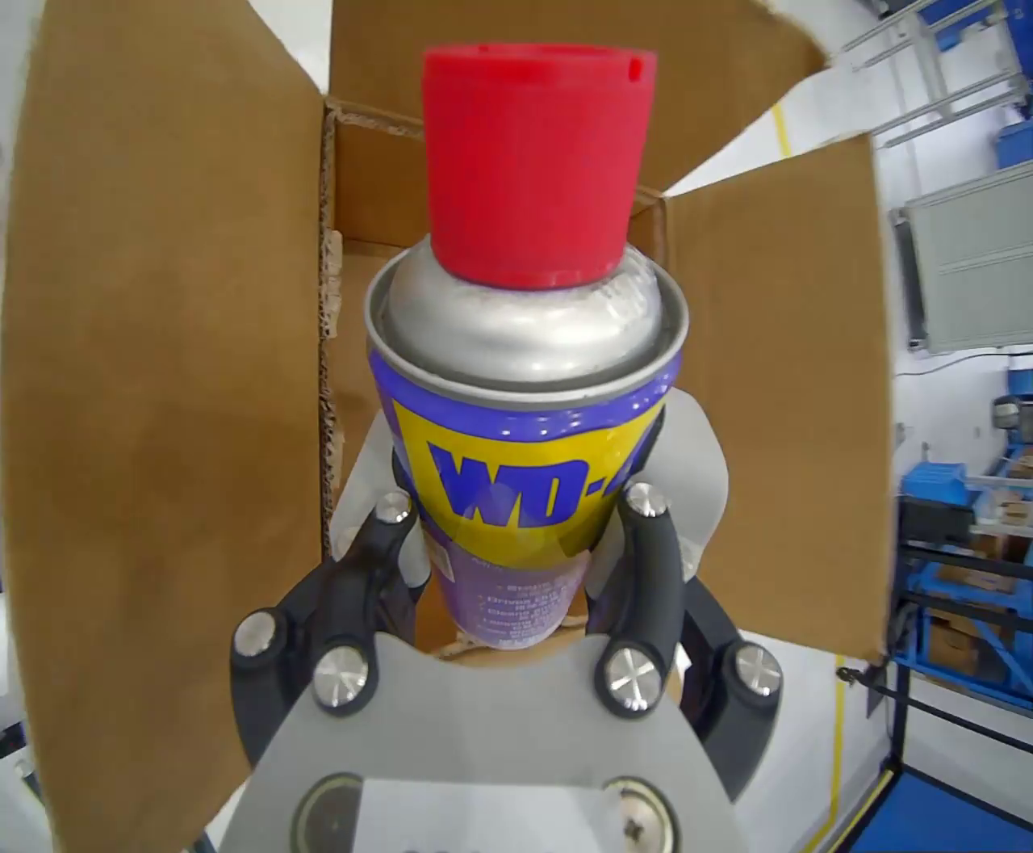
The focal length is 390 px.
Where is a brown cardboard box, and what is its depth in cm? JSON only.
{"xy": [188, 191], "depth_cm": 12.1}
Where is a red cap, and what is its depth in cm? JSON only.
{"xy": [536, 134], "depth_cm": 4.9}
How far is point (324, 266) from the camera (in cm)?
19.2
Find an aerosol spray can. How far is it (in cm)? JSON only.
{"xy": [525, 338], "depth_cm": 6.2}
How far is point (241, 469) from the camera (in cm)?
14.4
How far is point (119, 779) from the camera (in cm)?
9.2
